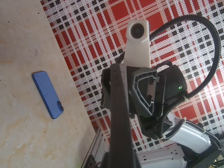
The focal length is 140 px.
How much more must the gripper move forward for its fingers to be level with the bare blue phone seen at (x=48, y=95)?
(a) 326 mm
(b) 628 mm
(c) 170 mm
a
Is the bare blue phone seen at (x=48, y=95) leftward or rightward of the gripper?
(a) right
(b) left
b
